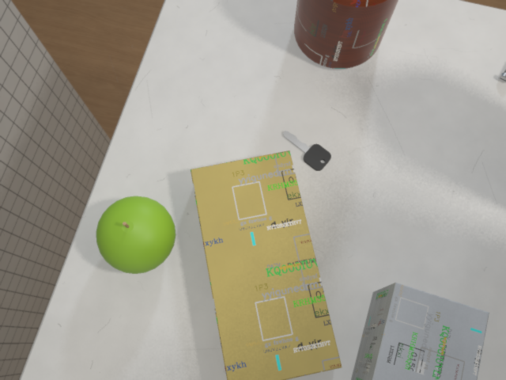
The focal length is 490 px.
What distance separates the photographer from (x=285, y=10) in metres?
0.50

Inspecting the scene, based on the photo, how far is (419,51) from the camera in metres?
0.49

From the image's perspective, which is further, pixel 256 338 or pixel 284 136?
pixel 284 136

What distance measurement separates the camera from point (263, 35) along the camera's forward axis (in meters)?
0.49

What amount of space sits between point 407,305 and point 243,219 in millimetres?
140

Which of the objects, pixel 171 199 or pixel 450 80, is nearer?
pixel 171 199

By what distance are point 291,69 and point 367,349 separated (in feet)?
0.88

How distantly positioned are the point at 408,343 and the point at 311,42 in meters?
0.27

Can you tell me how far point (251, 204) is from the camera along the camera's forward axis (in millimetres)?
402

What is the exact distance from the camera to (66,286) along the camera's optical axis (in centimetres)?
41.9

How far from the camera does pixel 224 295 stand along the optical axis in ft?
1.25

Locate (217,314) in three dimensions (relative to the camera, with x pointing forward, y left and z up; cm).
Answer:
(37.6, 2.8, -9.6)

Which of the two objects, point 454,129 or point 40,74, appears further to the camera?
point 40,74

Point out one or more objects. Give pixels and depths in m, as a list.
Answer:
- box (263, 270): 0.386 m

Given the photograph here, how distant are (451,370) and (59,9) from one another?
5.215 feet

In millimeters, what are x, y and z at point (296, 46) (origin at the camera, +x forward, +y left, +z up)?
(488, -43, 143)

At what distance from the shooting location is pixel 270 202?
1.321 ft

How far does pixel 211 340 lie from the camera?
15.97 inches
